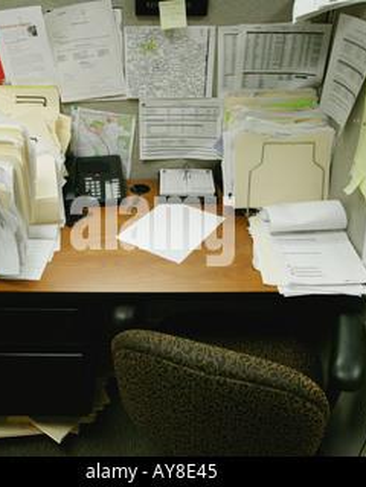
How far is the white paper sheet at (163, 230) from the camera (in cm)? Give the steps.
Opposite edges: (117, 236), (223, 218)
Actual span across the view ≈ 28.6 cm
Apparent span = √((223 − 117)² + (236 − 218)²) = 108 px
Focal length ≈ 410 px
Distance from the camera = focal length × actual span ÷ apparent span = 410 × 28.6 ÷ 108 = 108.6 cm
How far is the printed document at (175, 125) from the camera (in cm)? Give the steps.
Opposite edges: (138, 129), (222, 129)
Actual span across the view ≈ 25.6 cm
Apparent span = 222 − 138 = 84 px
Distance from the camera = focal length × actual span ÷ apparent span = 410 × 25.6 ÷ 84 = 125.0 cm
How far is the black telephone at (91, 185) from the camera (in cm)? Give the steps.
Opposite edges: (72, 156), (71, 225)
Actual span across the view ≈ 20.4 cm
Apparent span = √((72 − 71)² + (225 − 156)²) = 69 px
Distance from the camera = focal length × actual span ÷ apparent span = 410 × 20.4 ÷ 69 = 121.2 cm
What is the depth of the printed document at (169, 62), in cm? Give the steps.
Opposite edges: (123, 62), (214, 62)
Actual span across the view ≈ 25.5 cm
Apparent span = 214 − 123 = 91 px
Distance from the camera = focal length × actual span ÷ apparent span = 410 × 25.5 ÷ 91 = 114.9 cm
